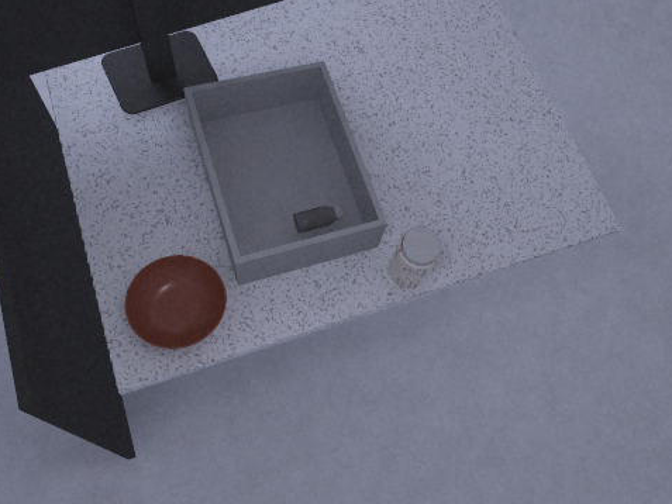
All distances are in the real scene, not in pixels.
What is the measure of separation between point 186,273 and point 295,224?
0.240 metres

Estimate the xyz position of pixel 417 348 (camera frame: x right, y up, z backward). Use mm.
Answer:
(263, -309, -2111)

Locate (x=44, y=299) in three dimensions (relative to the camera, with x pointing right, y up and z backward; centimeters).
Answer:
(-58.6, -9.4, -136.8)

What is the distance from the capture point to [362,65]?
5.124ft

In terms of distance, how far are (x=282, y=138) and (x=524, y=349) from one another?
1.157 m

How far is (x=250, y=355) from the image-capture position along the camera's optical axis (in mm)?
2055

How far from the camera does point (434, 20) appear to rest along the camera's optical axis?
163.7cm

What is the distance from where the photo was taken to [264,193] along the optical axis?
1.407 meters

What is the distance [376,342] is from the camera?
82.92 inches

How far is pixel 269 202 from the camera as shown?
140.1 centimetres

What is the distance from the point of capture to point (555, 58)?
8.592 ft

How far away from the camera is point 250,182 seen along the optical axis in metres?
1.414

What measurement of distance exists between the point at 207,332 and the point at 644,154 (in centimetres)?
196.8

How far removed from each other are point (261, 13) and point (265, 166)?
425 millimetres

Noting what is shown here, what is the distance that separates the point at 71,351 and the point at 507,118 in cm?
112.2

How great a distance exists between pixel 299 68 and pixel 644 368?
1.554 meters

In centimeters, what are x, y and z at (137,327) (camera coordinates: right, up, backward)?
(-36.5, -13.8, -124.3)

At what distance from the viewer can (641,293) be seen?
7.409 feet
